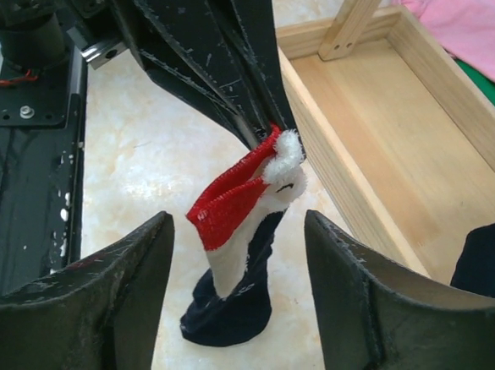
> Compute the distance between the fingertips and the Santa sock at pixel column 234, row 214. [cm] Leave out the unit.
1.9
